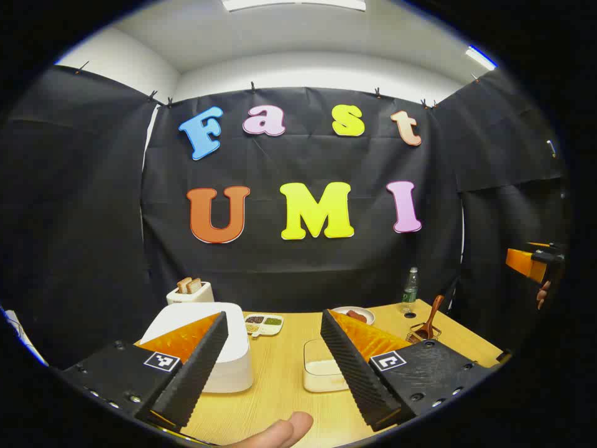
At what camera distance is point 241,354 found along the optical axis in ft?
0.859

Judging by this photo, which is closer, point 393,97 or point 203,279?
point 203,279

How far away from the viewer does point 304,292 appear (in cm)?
88.1

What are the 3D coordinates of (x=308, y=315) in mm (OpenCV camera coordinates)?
(47, 430, 748)

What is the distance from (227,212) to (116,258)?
605mm

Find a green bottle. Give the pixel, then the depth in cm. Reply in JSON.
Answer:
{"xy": [409, 289], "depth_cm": 67.8}

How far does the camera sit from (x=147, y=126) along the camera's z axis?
2.496 feet

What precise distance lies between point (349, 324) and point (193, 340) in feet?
0.320

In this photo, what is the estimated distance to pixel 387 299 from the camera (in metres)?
0.903

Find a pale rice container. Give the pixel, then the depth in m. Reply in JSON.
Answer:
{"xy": [323, 370], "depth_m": 0.367}

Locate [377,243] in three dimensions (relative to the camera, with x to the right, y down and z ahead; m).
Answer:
(0.388, 0.107, 0.917)

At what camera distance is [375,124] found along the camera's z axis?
96.7cm

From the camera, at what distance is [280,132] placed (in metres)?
0.933

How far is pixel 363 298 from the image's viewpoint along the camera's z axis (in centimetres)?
89.5

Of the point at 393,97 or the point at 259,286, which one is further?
the point at 393,97

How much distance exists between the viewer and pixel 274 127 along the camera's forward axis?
0.931m

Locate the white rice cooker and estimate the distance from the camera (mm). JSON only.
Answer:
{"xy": [236, 362], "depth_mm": 246}

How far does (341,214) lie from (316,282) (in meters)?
0.382

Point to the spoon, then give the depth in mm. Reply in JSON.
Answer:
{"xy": [432, 317], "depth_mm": 421}

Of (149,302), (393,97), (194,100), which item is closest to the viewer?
(149,302)

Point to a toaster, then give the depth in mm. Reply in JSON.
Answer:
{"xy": [189, 292], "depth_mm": 579}

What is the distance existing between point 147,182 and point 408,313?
4.707 ft
